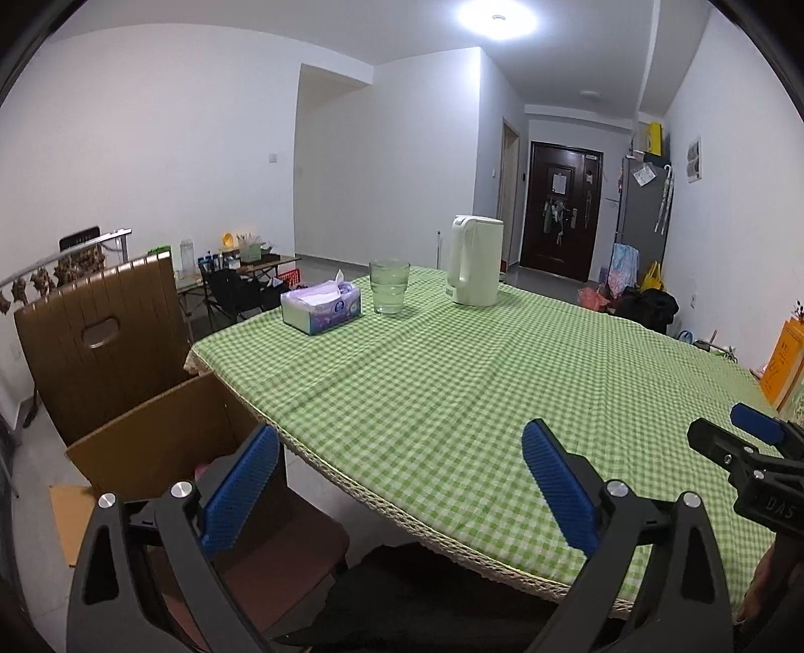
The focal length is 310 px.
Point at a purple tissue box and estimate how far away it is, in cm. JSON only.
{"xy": [322, 307], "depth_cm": 55.5}
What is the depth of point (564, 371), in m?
0.478
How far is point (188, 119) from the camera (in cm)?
148.4
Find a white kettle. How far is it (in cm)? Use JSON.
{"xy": [475, 266], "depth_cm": 70.0}
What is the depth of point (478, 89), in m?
2.230
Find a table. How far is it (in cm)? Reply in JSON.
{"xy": [453, 382], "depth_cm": 44.3}
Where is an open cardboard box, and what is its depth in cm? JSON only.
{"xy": [151, 437], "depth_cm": 34.5}
